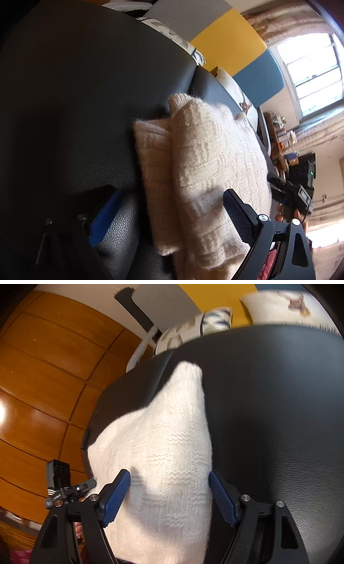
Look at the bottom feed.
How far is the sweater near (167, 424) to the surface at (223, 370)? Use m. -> Approx. 0.149 m.
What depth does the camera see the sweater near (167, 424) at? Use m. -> Approx. 0.130 m.
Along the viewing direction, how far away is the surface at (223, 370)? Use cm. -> Approx. 19.1 cm.
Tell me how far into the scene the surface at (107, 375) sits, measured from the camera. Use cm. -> Approx. 106.3 cm.
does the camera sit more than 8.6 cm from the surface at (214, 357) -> Yep.
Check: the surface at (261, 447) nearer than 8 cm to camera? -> Nope.
